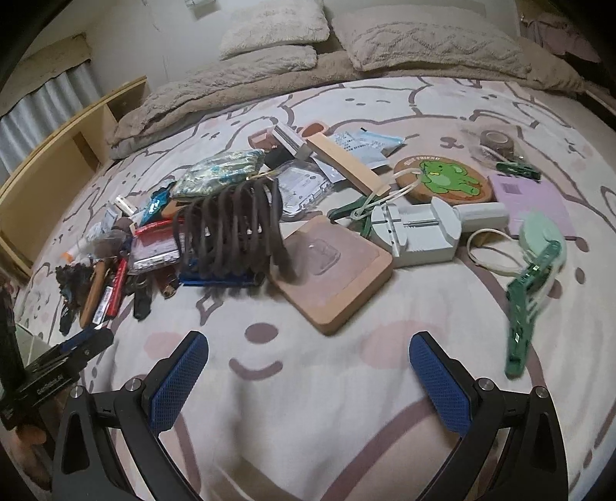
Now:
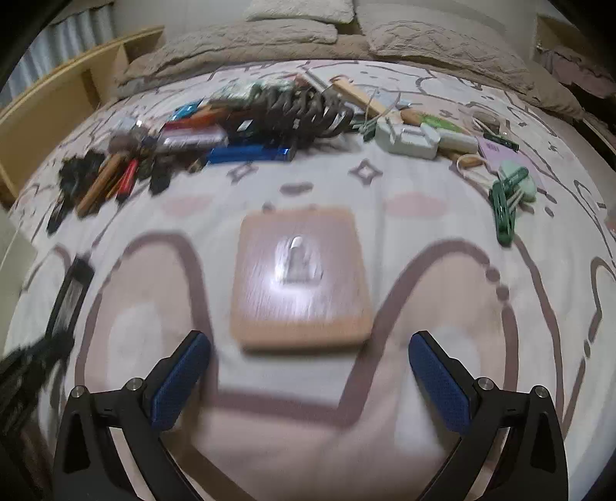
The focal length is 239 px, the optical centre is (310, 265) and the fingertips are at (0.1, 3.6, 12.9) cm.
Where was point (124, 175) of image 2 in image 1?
[112, 291]
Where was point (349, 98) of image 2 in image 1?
[328, 160]
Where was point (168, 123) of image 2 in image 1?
[139, 228]
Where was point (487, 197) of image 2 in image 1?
[502, 296]
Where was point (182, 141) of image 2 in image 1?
[150, 259]
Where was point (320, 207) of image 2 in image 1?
[286, 365]
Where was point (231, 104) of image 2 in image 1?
[191, 200]
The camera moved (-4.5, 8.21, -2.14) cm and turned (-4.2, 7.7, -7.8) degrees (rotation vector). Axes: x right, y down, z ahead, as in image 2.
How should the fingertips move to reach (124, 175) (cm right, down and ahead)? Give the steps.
Match in image 1: (112, 291)
Lens distortion: too large to triangulate
Depth by eye ≈ 20.0 cm
Right of the camera ≈ -21.7 cm
Down from the camera ≈ -10.5 cm
Offset = (right, down, depth) - fingertips = (-21.7, -10.5, 20.0) - (0.1, 3.6, 12.9) = (-21.8, -14.1, 7.1) cm
Would closing now pinch that exact spot? no
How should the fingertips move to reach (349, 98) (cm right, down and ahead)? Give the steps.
Match in image 1: (328, 160)
Lens distortion: too large to triangulate
Depth by eye ≈ 23.0 cm
Right of the camera ≈ 4.7 cm
Down from the camera ≈ -19.8 cm
Offset = (right, down, depth) - fingertips = (4.7, -19.8, 23.0) - (0.1, 3.6, 12.9) = (4.6, -23.4, 10.1) cm
Would closing now pinch that exact spot? no
